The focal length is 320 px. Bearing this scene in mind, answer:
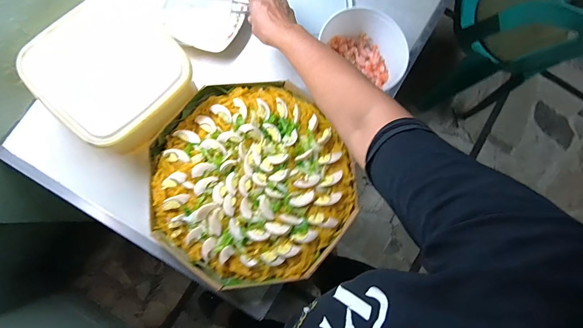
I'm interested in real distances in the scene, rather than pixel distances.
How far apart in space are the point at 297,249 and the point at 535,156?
1.36 metres

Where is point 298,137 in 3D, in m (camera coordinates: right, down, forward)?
(0.014, -0.048, 0.591)

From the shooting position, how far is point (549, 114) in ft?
4.67

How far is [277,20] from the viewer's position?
51.0 cm

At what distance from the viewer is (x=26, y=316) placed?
3.114ft

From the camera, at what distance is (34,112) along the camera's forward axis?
58.1cm

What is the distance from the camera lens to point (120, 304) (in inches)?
47.49

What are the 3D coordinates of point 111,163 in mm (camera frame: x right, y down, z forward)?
(-338, 0, 605)

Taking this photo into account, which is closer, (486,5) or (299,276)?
(299,276)

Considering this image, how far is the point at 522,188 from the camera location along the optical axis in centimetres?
23.7

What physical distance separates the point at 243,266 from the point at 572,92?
167.5 centimetres

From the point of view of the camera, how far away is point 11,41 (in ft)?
1.62

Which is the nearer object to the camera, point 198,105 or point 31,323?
point 198,105

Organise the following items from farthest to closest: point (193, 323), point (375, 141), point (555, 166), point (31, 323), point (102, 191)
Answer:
point (555, 166), point (193, 323), point (31, 323), point (102, 191), point (375, 141)

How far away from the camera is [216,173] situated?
0.57m

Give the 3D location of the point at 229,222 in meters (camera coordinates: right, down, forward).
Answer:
(-0.106, 0.101, 0.551)

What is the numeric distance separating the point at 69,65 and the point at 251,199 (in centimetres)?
36.7

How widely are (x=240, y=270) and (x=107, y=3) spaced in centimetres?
53.6

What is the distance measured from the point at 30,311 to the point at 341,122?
1.14 m

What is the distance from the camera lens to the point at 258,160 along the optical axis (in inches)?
22.66

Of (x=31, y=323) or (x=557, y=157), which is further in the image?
(x=557, y=157)

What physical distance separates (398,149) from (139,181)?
504mm

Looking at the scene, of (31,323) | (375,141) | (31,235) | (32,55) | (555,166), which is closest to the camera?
(375,141)
